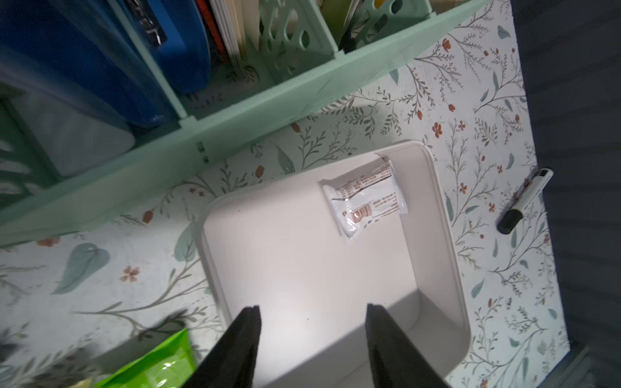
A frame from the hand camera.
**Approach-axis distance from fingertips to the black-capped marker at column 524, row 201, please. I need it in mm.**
The remaining forward travel before the fingers are even with the black-capped marker at column 524, row 201 is 205 mm.

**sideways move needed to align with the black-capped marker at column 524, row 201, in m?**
To line the gripper up with the black-capped marker at column 524, row 201, it needs to move 0.301 m right.

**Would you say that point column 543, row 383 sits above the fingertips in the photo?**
No.

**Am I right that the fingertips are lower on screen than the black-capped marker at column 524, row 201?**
Yes.

